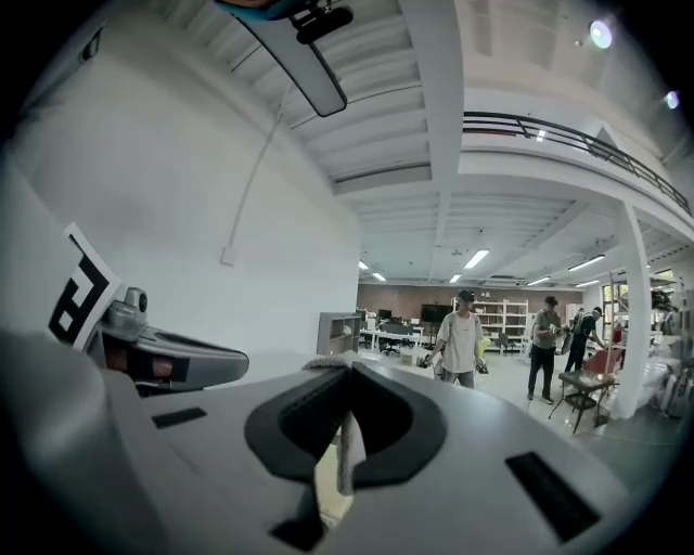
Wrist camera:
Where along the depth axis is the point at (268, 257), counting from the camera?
1057 millimeters

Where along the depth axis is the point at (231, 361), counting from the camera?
108 millimeters

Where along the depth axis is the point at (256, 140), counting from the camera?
822 millimeters

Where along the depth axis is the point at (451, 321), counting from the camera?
1604 millimeters

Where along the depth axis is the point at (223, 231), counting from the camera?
757 millimeters

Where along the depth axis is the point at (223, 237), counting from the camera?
760 millimeters

